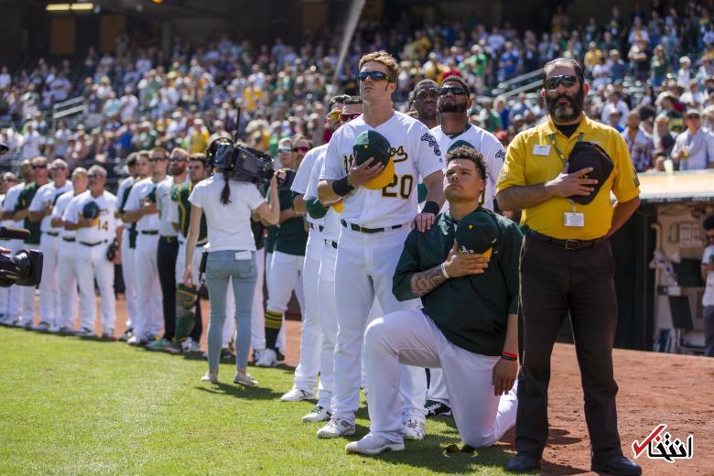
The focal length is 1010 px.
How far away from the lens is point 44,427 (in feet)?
21.7

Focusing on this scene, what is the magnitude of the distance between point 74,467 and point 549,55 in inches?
795

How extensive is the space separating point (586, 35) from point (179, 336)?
15.9 m

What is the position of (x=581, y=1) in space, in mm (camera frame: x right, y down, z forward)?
(6633, -6984, 29750)

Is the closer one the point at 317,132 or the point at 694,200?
the point at 694,200

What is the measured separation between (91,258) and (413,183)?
330 inches

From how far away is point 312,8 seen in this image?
37.3 meters

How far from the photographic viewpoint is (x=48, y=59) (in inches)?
1599

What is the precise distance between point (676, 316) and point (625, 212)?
328 inches

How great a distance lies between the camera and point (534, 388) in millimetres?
5430

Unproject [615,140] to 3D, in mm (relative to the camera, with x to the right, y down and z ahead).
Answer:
(1373, -518, 5352)

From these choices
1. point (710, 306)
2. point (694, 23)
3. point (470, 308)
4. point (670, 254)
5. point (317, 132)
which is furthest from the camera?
point (694, 23)

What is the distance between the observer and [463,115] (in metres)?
7.33

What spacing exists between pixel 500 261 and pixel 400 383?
1047 mm

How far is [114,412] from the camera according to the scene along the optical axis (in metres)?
7.30

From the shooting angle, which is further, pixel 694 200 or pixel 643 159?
pixel 643 159

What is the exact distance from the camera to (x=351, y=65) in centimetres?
2842

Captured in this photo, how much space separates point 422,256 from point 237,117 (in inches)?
164

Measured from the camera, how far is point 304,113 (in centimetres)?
2166

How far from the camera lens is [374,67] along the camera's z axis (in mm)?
6359

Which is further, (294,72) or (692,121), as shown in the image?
(294,72)

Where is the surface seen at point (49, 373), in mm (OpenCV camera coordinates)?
(-2894, 1273, 9500)

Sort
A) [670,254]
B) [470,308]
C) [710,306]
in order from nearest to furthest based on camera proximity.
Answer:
[470,308], [710,306], [670,254]
